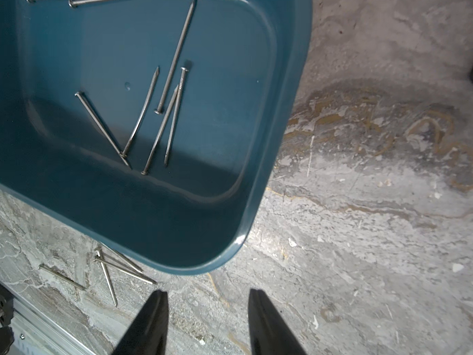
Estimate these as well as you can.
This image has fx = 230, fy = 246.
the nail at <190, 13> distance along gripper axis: 148 millimeters
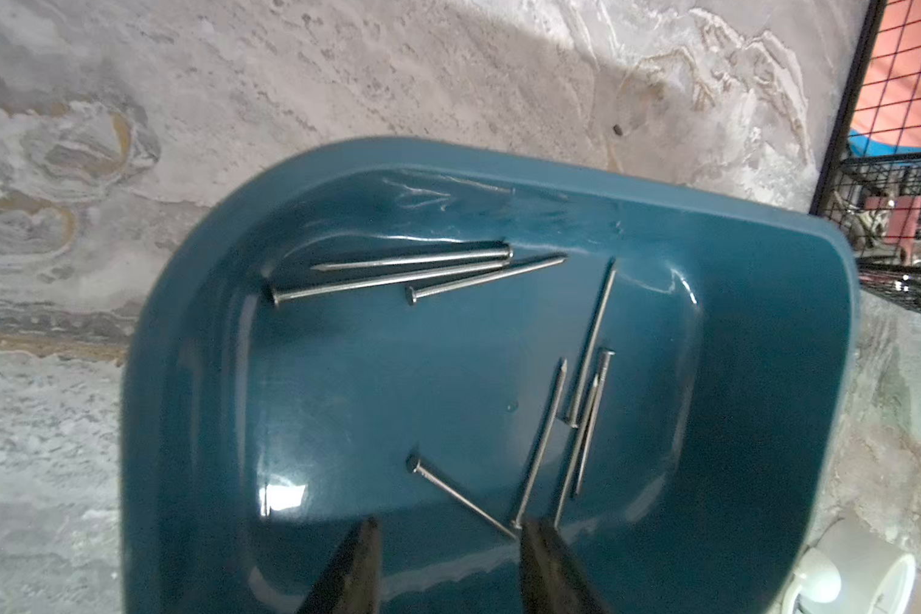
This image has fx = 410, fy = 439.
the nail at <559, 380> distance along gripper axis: 85 millimeters
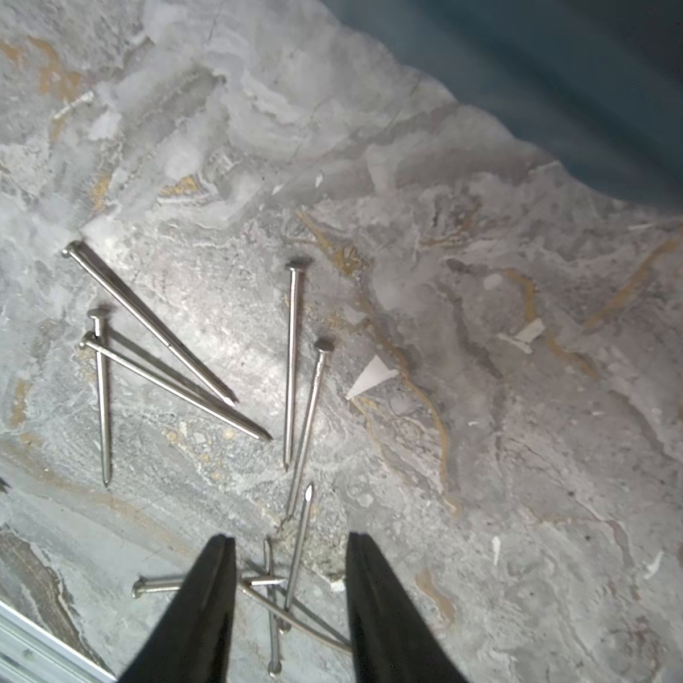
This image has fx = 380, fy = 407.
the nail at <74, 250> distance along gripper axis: 62 millimeters
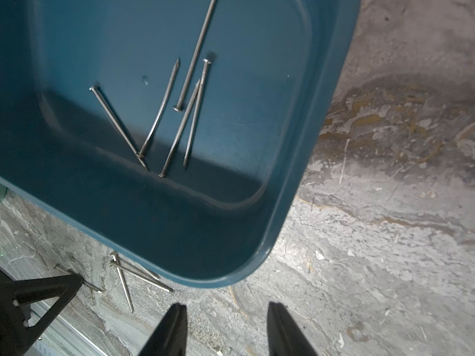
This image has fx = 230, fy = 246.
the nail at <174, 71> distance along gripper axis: 119 millimeters
